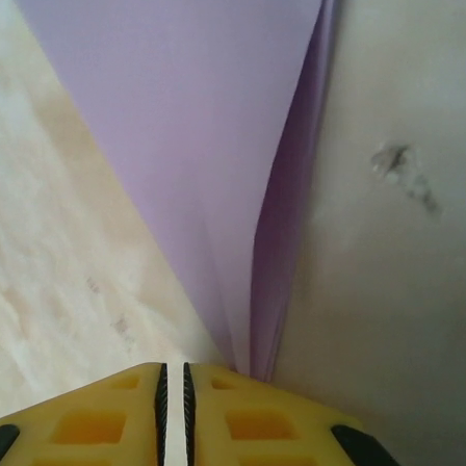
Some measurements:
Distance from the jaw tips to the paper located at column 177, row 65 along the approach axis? About 0.016 m.
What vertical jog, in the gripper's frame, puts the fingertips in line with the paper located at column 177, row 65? Up by 0.066 m.
